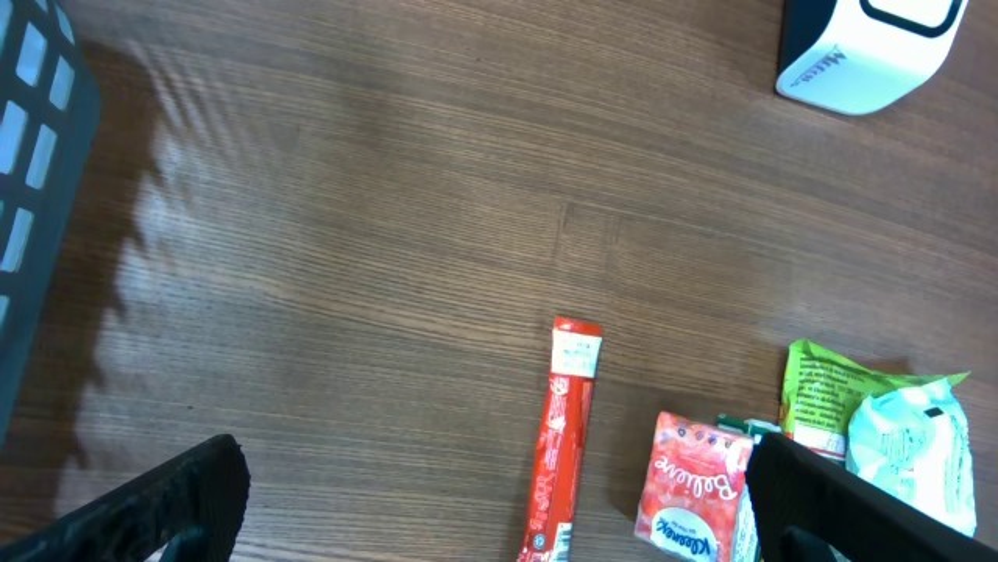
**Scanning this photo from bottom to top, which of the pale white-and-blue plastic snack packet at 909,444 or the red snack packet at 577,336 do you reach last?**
The red snack packet.

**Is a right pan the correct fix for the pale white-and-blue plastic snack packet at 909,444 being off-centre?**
Yes.

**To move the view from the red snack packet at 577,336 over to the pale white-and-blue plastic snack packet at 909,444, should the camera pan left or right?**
Right.

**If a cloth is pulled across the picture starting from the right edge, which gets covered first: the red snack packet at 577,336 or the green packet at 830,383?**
The green packet.

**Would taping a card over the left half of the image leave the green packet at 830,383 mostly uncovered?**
Yes.

